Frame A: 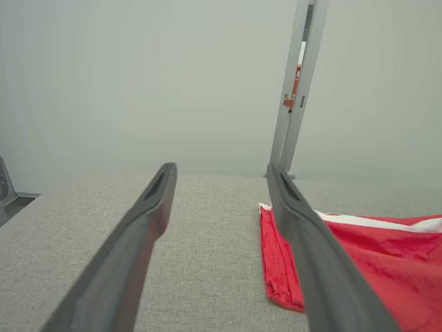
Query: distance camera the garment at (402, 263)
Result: 25.0 centimeters.
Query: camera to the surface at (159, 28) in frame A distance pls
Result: 58.9 centimeters.
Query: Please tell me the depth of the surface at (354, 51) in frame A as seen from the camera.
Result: 62.1 centimeters.
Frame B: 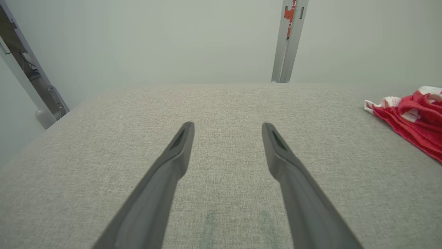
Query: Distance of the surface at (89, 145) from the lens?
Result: 23.4 centimeters.
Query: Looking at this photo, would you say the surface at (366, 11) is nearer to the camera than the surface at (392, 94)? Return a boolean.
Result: False
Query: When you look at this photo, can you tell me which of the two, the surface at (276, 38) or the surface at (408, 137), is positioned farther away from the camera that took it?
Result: The surface at (276, 38).
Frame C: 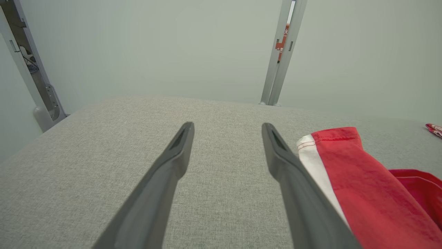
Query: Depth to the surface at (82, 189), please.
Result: 20.2 centimeters.
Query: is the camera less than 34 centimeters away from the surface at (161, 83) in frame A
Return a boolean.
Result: False
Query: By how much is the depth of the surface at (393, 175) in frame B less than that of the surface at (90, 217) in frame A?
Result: 16.0 centimeters.
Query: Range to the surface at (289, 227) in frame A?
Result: 8.4 centimeters.
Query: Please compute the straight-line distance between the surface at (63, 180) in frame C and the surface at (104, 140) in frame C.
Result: 8.0 centimeters.
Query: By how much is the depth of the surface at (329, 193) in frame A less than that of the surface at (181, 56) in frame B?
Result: 20.1 centimeters.
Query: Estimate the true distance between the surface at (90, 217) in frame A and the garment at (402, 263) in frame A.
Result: 40.7 centimeters.
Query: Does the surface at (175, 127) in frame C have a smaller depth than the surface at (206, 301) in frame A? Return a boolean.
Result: False
